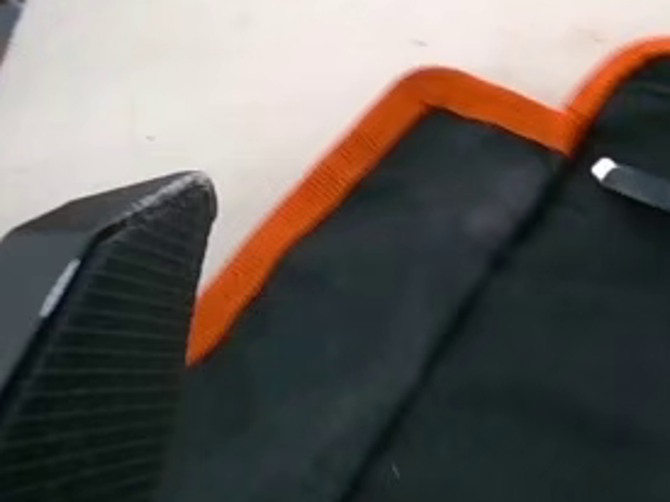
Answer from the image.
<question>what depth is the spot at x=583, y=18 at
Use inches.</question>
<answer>Roughly 10.6 in.</answer>
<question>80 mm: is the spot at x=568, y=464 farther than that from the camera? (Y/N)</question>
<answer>Y</answer>
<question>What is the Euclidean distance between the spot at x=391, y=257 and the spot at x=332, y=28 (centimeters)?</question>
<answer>10.4 cm or so.</answer>
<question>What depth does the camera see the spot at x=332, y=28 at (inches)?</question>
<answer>The camera is 11.9 in from the spot at x=332, y=28.</answer>
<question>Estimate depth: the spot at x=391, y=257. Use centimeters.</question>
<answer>The camera is 22.8 cm from the spot at x=391, y=257.</answer>
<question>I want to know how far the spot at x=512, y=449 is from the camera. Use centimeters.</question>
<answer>The depth is 19.3 cm.</answer>
